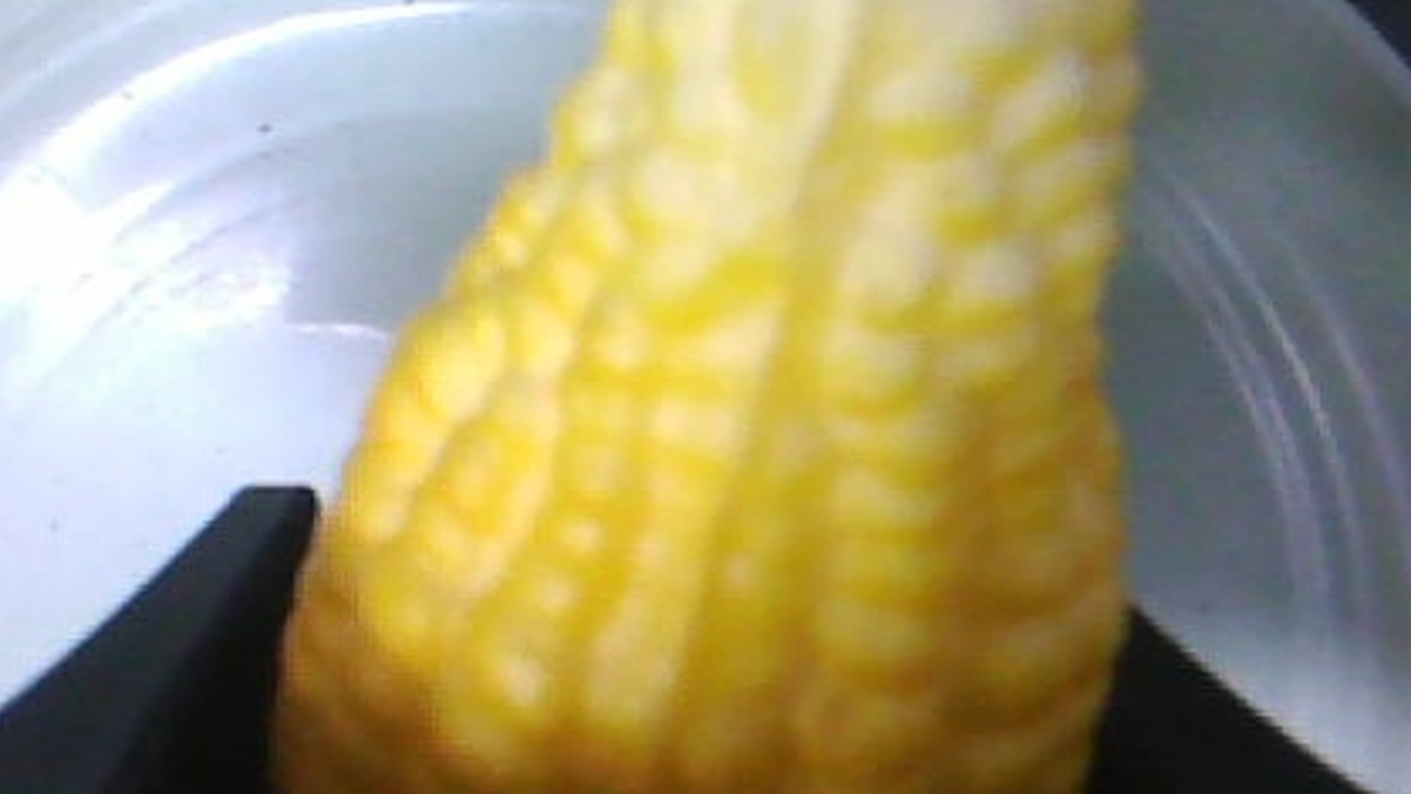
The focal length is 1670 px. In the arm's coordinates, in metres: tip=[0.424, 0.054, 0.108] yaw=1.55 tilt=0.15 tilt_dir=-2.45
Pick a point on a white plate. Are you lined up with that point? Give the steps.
White plate: at (32, 130)
Going straight down, the gripper lands at: (633, 609)
Error right in the picture ≈ -0.059 m
Error up in the picture ≈ 0.025 m
Picture right, in the arm's axes = (cos(yaw), sin(yaw)) = (cos(1.55), sin(1.55)) = (0.021, 1.000)
Picture up, in the arm's axes = (-sin(yaw), cos(yaw)) = (-1.000, 0.021)
Move = error right · picture right + error up · picture up = -0.059 · (0.021, 1.000) + 0.025 · (-1.000, 0.021) = (-0.026, -0.058) m
New position = tip + move = (0.424, 0.054) + (-0.026, -0.058) = (0.398, -0.004) m
Distance to move = √((-0.026)² + (-0.058)²) = 0.064 m
Lined up (within 0.02 m)? 0.064 ≥ 0.02, so no
